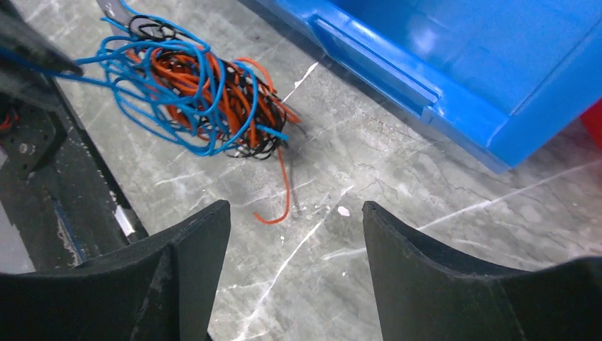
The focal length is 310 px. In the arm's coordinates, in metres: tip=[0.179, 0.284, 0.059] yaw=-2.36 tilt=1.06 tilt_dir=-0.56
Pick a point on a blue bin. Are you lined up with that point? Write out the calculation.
Blue bin: pixel (485, 64)
Going straight down, the gripper lands at: (328, 209)
Offset right in the image ~ 0.094 m
Offset up in the image ~ 0.079 m
Image right, in the arm's axes = (cos(yaw), sin(yaw)) = (cos(-2.36), sin(-2.36)) = (-0.710, -0.704)
Image up, in the arm's axes = (-sin(yaw), cos(yaw)) = (0.704, -0.710)
Move = offset right * image right + offset up * image up = 0.094 * (-0.710, -0.704) + 0.079 * (0.704, -0.710) = (-0.011, -0.122) m
New position = tip + move = (0.179, 0.284) + (-0.011, -0.122) = (0.168, 0.162) m
Length of the move = sqrt((-0.011)**2 + (-0.122)**2) = 0.122 m
Lined up (within 0.02 m)? 0.122 >= 0.02, so no
